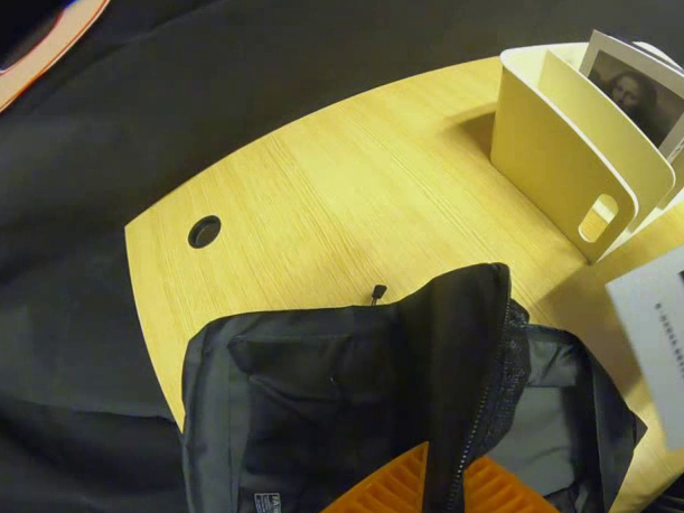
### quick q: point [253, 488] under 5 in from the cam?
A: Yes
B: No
B

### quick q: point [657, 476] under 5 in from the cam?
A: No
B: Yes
A

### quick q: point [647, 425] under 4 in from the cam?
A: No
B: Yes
A

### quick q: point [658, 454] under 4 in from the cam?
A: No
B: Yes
A

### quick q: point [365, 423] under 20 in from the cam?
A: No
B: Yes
B

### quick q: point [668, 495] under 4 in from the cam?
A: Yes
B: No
B

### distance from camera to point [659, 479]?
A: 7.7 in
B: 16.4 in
A

